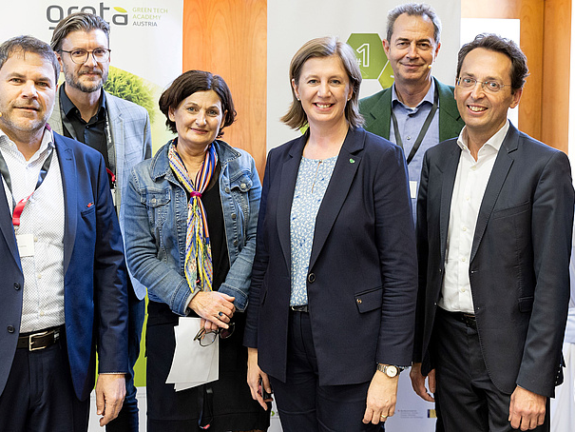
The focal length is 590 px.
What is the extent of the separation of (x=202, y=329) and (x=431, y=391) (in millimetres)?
897

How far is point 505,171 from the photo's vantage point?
187cm

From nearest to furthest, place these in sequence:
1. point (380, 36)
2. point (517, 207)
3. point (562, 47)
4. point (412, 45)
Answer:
point (517, 207)
point (412, 45)
point (380, 36)
point (562, 47)

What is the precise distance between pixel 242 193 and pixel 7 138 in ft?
2.78

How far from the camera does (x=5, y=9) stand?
3.48 metres

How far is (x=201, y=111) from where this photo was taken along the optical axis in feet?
7.71

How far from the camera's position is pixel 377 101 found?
3007mm

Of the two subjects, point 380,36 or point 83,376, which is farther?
point 380,36

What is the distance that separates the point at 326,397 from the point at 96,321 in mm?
885

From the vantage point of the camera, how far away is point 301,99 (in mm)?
2097

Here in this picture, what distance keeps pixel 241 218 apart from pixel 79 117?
3.83ft

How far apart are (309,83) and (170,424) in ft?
4.64

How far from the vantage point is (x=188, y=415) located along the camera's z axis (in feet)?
7.65

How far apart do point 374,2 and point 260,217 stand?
6.34ft

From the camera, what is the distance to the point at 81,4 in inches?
139

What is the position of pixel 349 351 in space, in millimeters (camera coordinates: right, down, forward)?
(204, 444, 1916)

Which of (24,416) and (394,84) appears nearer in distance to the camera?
(24,416)

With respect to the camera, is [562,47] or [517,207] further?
[562,47]

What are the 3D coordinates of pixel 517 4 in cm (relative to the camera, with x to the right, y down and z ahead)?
(189, -174, 470)

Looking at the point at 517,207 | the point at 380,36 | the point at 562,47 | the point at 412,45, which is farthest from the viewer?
the point at 562,47

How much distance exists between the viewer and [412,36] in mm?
2773

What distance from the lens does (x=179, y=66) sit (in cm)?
361

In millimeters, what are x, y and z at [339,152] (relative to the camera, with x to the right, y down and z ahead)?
(182, -218, 2019)
